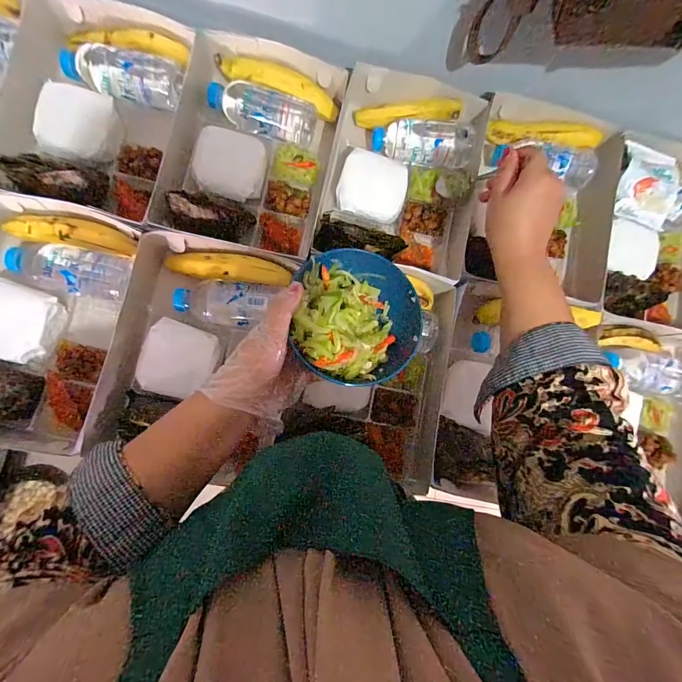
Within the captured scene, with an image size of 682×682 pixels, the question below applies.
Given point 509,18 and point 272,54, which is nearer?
point 509,18

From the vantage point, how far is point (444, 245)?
528 mm

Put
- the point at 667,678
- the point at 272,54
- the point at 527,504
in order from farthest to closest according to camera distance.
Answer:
the point at 272,54 → the point at 527,504 → the point at 667,678

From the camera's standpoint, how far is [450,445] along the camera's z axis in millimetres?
480

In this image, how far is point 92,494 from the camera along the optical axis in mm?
278

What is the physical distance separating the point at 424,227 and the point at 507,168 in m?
0.151

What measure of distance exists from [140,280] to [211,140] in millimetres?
211

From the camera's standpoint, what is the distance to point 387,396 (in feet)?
1.621

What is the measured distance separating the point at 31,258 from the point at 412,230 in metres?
0.495

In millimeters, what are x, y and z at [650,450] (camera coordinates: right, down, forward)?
(456, 161, 520)

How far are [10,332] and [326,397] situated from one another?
0.382 meters

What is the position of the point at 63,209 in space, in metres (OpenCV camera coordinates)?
(-0.341, -0.162, 0.435)

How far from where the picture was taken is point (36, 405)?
44.2cm

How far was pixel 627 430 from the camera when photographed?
0.309 metres

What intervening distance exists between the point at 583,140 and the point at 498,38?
8.53 inches

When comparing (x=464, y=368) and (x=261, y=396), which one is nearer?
(x=261, y=396)

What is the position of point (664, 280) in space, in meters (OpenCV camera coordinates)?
(0.512, -0.096, 0.559)

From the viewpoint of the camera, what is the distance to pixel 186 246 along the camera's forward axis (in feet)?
1.511

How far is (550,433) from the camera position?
31.9cm

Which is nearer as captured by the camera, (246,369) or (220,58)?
(246,369)

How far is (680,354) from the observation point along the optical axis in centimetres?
55.2

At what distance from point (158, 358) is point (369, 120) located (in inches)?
18.02

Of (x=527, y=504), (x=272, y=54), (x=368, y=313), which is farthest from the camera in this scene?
(x=272, y=54)
